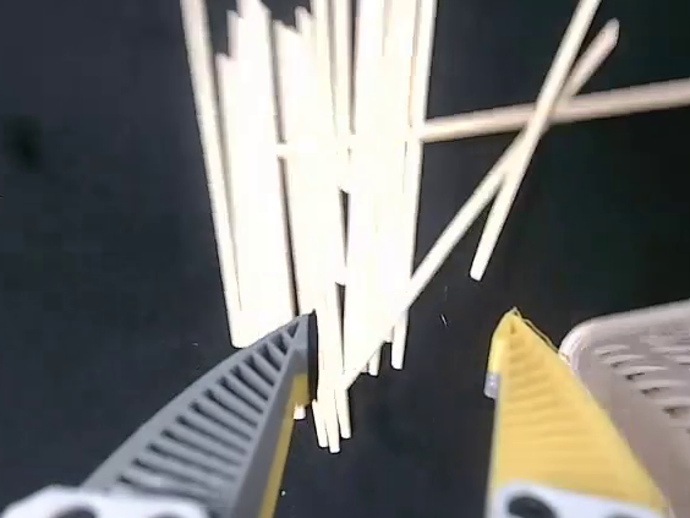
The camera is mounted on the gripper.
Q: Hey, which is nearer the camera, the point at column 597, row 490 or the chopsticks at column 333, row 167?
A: The point at column 597, row 490.
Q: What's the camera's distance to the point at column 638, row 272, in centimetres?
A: 22.7 cm.
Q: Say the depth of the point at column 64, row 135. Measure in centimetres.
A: 27.7 cm.
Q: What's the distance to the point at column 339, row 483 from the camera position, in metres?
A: 0.254 m.
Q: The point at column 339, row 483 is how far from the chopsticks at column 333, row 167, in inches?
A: 5.6 in.
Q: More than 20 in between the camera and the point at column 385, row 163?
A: No.
